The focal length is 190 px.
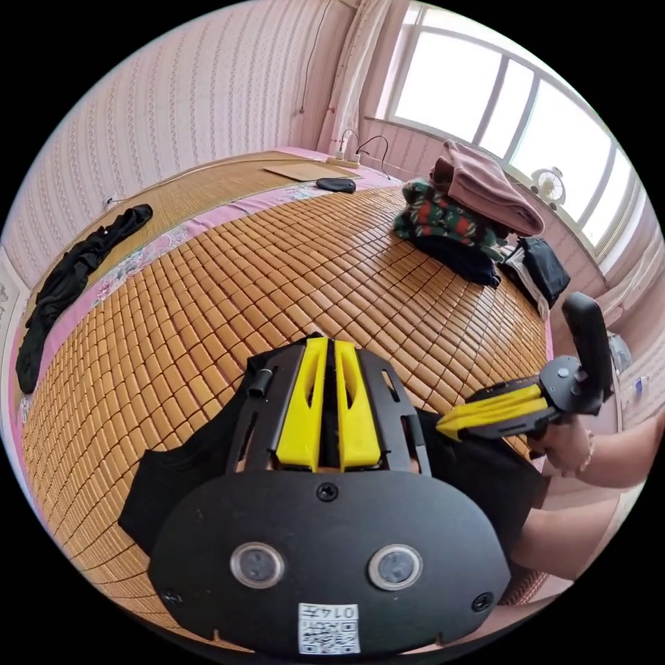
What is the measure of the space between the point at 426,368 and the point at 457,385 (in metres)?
0.086

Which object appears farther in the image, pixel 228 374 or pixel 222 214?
pixel 222 214

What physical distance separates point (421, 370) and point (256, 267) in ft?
1.505

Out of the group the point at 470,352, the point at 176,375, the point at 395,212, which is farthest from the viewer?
the point at 395,212

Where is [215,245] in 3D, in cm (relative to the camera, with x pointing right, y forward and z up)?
(-36.0, 48.5, 28.3)

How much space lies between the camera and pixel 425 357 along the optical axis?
0.397 metres

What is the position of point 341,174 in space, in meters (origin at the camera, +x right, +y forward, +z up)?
(0.045, 1.000, 1.065)

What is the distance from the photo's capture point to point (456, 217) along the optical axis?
1.611ft

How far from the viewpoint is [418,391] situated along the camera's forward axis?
0.353 m

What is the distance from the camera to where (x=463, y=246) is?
0.560 m

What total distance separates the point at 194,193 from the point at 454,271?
1298 millimetres

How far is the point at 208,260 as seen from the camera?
1.474ft

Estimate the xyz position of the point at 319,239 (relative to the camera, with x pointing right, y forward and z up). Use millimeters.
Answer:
(-47, 554, 307)

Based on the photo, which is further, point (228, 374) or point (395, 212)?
point (395, 212)

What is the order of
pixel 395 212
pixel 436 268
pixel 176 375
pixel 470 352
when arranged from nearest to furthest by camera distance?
pixel 176 375
pixel 470 352
pixel 436 268
pixel 395 212

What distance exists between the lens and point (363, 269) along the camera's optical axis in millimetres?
505

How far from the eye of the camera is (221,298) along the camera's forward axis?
39.2cm

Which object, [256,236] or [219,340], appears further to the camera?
[256,236]

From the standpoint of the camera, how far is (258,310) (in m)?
0.390

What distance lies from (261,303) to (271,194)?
0.671m

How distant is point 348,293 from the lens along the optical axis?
17.85 inches

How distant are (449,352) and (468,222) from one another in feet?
1.479

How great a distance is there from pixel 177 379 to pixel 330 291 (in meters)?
0.375
